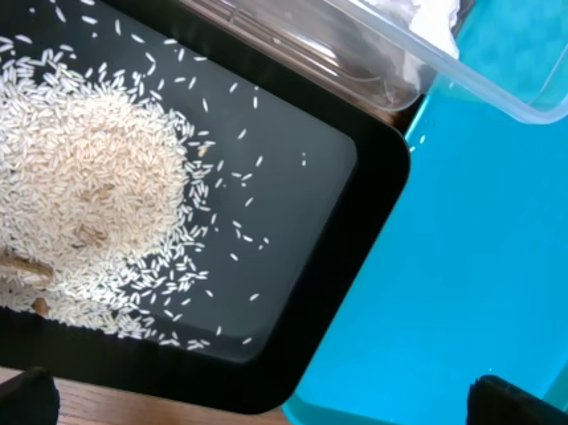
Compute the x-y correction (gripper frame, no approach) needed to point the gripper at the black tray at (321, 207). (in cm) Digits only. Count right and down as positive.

3.6, 3.0

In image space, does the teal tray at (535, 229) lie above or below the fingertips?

above

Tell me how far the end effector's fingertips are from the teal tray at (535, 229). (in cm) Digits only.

32.2

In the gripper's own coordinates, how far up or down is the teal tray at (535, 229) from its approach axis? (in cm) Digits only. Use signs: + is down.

6.8

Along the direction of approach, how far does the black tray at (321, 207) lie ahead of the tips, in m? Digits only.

0.184

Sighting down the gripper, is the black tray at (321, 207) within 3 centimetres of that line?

nope

